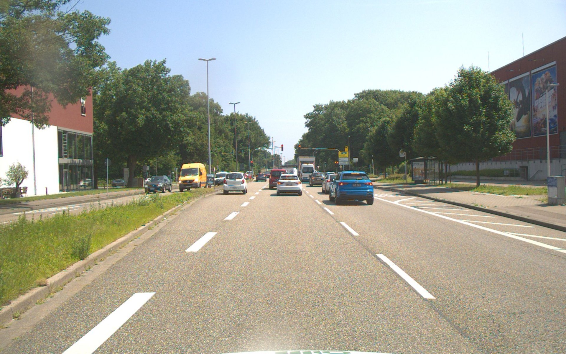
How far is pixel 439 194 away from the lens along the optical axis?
28.8m

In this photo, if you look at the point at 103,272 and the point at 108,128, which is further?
the point at 108,128

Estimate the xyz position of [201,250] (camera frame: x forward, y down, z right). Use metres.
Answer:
(9.38, 1.42, -1.70)

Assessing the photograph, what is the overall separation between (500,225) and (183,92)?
53337 millimetres

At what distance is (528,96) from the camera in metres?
48.8

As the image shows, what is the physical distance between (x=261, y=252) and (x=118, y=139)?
5528cm

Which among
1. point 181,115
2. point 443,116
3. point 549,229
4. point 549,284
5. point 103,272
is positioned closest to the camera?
point 549,284

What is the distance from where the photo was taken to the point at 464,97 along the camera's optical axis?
31646mm

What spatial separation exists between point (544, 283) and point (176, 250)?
634 cm

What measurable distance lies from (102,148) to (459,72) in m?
55.2

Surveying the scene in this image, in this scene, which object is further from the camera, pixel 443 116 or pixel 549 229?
pixel 443 116

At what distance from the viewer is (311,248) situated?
961cm

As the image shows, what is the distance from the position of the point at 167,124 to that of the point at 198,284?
56.4 metres

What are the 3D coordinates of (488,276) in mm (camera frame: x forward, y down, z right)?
(7064, 1446, 2984)

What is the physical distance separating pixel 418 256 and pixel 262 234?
14.2 feet

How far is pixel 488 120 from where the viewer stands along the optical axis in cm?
3247

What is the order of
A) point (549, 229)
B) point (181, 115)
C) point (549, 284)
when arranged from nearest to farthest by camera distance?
point (549, 284) < point (549, 229) < point (181, 115)

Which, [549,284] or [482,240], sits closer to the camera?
[549,284]

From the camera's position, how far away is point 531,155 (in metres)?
48.6

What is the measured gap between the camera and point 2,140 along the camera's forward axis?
4364cm

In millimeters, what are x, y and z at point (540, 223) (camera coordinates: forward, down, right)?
(14245, 1417, 7570)

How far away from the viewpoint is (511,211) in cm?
1720

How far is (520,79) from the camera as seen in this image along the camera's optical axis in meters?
50.3
